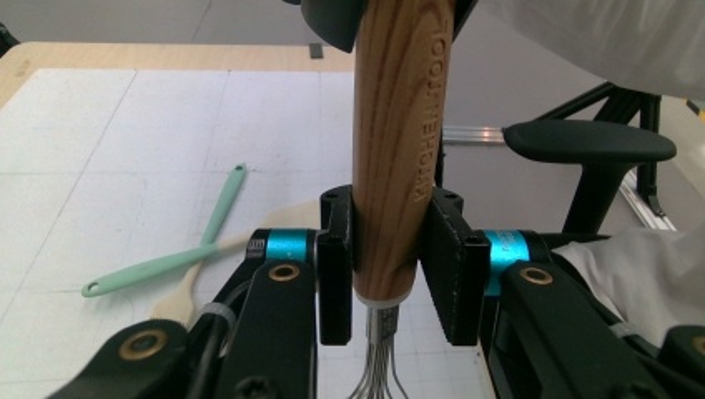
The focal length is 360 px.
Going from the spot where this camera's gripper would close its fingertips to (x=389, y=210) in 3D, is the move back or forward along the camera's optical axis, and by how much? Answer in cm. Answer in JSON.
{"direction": "back", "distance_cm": 2.4}

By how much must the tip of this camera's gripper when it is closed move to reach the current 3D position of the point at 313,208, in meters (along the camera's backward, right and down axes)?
(-0.251, -0.049, 0.002)

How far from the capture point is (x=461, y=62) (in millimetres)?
1684

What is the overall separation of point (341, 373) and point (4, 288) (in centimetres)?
28.5

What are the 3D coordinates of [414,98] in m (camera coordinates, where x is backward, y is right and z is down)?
(-0.080, 0.014, -0.022)

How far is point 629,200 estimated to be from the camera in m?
1.299

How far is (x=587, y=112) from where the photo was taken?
1363 mm

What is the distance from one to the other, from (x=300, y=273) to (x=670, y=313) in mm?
452

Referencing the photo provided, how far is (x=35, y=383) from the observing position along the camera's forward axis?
25.5 cm

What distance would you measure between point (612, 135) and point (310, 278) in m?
0.534

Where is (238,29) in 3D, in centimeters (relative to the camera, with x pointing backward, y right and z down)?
(-176.3, -56.1, -83.5)

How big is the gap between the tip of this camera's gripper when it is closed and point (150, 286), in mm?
271

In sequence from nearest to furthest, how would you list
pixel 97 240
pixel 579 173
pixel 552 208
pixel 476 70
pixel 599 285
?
pixel 97 240 → pixel 599 285 → pixel 552 208 → pixel 579 173 → pixel 476 70

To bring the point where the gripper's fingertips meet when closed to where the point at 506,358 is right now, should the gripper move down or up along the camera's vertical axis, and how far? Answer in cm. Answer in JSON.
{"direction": "down", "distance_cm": 2.4}

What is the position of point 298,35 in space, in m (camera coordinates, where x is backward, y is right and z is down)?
(-1.753, -0.265, -0.796)

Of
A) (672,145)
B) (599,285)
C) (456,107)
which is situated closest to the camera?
(599,285)

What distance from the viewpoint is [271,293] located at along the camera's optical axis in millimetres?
65

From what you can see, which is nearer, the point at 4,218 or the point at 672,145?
the point at 4,218

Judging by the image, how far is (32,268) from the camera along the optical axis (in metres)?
0.307

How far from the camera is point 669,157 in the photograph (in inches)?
18.25

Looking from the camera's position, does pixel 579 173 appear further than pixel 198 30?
No

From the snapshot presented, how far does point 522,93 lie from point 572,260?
4.368 feet

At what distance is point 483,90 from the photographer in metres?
1.558

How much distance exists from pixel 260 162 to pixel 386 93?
13.38 inches

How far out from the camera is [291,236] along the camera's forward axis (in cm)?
8.7

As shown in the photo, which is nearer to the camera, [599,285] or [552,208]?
[599,285]

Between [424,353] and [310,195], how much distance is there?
185mm
